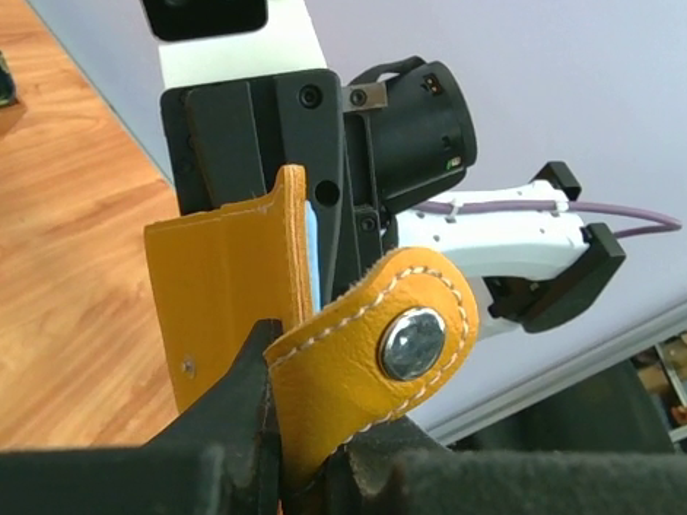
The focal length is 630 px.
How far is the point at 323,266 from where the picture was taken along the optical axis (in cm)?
18.6

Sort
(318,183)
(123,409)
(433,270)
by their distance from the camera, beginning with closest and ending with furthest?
(433,270) < (318,183) < (123,409)

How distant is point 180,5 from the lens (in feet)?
0.670

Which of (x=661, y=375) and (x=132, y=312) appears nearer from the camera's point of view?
(x=132, y=312)

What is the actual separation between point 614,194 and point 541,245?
1.416ft

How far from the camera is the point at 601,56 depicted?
0.791 m

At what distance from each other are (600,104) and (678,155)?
118 millimetres

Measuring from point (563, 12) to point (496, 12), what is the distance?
80mm

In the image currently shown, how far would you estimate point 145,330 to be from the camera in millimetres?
679

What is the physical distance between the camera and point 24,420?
50.6 centimetres

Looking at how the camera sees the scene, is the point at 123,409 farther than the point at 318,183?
Yes

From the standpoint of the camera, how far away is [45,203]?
0.660 metres

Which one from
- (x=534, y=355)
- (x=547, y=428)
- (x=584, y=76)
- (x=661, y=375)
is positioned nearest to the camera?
(x=584, y=76)

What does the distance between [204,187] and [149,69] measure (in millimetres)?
794

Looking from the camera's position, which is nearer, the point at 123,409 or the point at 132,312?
the point at 123,409

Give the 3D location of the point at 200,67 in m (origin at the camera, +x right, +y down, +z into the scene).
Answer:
(-0.049, -0.064, 0.212)

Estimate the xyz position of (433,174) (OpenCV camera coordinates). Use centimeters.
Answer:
(4.4, -4.0, 30.9)

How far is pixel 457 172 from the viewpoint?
1.049ft

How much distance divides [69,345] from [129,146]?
0.350m

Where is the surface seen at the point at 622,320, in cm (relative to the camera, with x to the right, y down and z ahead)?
(38.7, 8.8, 89.6)

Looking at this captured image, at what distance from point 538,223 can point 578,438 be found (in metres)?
2.306

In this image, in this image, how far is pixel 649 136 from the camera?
2.655 ft

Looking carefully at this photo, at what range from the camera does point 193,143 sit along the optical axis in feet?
0.681
